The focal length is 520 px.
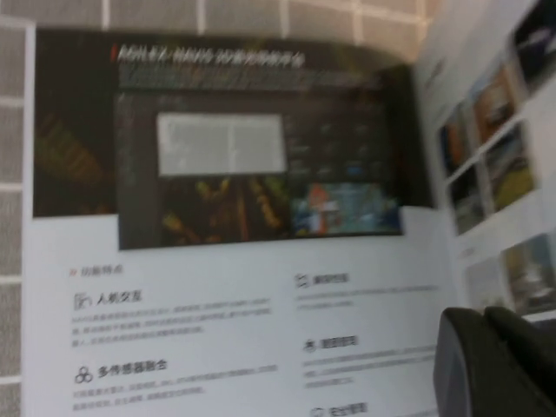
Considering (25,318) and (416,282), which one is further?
(416,282)

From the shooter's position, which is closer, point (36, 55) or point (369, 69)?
point (36, 55)

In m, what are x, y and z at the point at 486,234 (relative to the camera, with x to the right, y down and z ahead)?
(0.109, 0.010, 0.273)

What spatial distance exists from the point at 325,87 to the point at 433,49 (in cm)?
7.4

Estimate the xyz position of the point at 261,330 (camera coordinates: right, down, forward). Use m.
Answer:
(-0.006, 0.052, 0.239)

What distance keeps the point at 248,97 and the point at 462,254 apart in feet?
0.465

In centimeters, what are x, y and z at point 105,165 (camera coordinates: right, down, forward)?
(-7.9, -2.4, 24.5)

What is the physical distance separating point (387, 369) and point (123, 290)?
0.128 meters

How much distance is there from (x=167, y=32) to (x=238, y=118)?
0.198ft

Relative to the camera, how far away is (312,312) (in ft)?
0.815

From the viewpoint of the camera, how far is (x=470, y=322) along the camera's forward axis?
10.2cm

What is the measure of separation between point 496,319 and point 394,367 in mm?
159

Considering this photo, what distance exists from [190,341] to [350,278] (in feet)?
0.275

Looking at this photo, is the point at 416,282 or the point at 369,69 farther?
the point at 369,69

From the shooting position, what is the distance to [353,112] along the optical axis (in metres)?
0.295

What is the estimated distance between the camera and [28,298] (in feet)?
0.719

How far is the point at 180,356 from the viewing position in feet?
0.743

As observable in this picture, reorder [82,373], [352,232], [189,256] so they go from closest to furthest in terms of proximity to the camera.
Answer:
[82,373], [189,256], [352,232]

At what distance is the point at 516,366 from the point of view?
0.281ft

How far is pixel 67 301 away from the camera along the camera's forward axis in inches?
8.75

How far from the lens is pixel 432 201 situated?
0.295 m

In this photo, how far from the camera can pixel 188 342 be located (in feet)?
0.751

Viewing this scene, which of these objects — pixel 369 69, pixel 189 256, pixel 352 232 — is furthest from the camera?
pixel 369 69
